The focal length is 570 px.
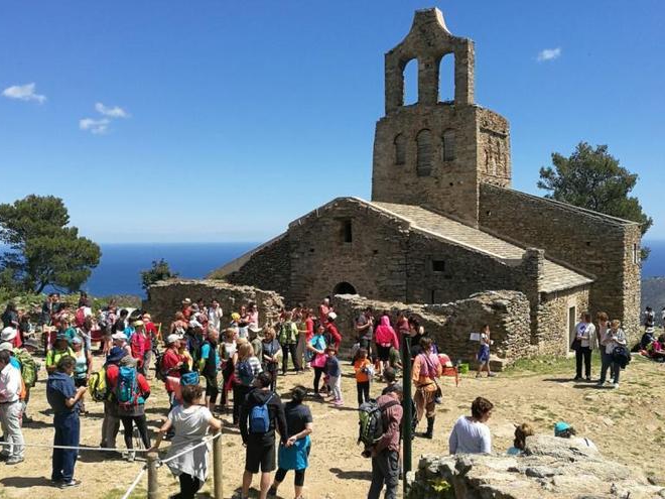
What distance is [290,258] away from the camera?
22.1 metres

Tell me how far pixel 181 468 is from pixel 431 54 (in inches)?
914

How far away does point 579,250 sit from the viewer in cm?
2386

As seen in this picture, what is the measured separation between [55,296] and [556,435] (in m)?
17.2

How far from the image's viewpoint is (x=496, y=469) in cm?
495

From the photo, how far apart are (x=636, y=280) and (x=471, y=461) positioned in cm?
2260

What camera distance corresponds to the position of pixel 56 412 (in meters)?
7.32

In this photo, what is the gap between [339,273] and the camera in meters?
21.1

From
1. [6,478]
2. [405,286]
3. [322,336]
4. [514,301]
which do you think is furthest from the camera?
[405,286]

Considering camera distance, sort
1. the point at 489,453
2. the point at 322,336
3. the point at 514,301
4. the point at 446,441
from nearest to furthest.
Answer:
the point at 489,453 → the point at 446,441 → the point at 322,336 → the point at 514,301

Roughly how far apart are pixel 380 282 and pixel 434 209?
7.07 meters

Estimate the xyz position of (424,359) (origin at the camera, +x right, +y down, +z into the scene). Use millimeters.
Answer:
(1533, 1835, 9596)

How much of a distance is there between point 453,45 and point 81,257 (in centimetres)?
3566

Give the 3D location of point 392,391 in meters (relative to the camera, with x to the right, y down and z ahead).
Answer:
(0.74, 1.77, 7.12)

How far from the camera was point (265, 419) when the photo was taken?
6.70 m

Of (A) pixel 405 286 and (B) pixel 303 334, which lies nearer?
(B) pixel 303 334

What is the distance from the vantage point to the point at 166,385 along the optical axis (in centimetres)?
876

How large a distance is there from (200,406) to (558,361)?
45.7ft

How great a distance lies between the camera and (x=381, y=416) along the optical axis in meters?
6.72

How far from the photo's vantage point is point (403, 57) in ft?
87.0

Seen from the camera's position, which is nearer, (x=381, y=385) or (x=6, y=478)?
(x=6, y=478)

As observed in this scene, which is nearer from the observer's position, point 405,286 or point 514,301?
point 514,301

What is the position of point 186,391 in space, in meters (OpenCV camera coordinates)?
(-1.69, 1.65, 6.53)
